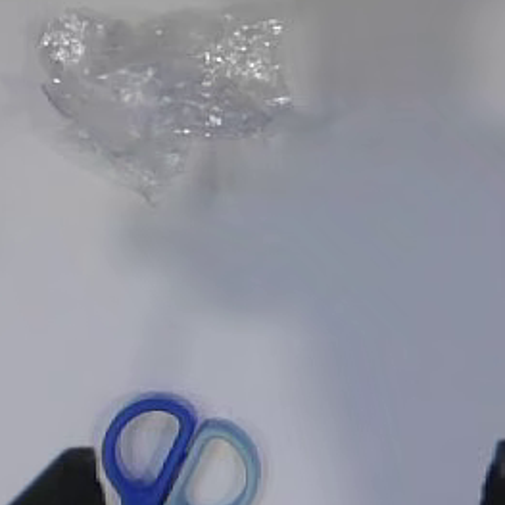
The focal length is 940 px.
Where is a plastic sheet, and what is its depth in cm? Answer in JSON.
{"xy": [162, 87], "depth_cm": 33.0}
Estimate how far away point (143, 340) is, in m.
0.323
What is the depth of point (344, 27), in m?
0.332
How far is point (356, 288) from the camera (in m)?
0.321
